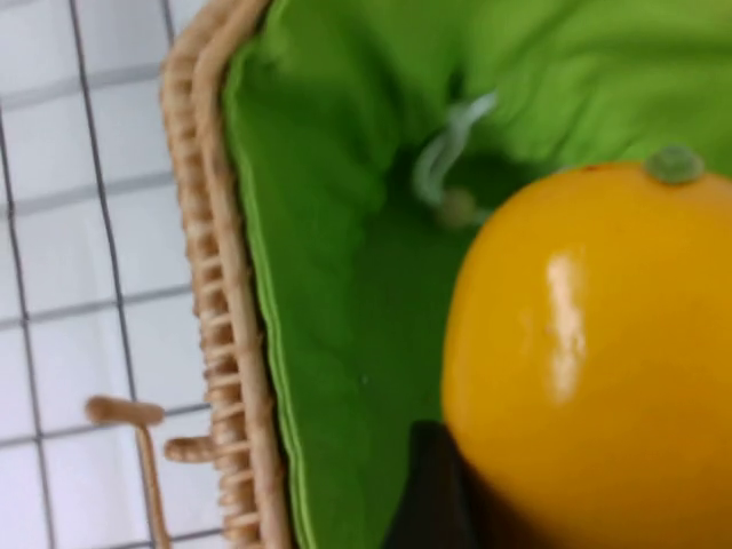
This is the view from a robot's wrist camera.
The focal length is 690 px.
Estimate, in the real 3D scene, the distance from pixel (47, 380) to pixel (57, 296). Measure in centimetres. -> 3.5cm
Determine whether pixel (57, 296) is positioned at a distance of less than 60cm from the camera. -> Yes
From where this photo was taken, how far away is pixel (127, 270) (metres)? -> 0.296m
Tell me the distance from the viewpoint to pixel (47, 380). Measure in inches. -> 11.4in
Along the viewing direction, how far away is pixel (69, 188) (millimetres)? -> 300mm
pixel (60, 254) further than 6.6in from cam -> Yes
